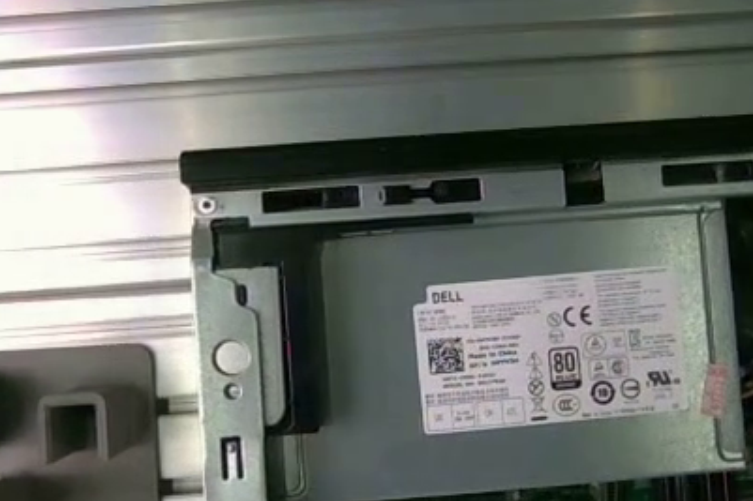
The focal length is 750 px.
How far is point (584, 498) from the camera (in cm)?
34.8
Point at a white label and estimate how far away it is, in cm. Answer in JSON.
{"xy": [571, 346], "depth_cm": 21.5}
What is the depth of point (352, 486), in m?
0.21
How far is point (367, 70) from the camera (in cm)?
37.8
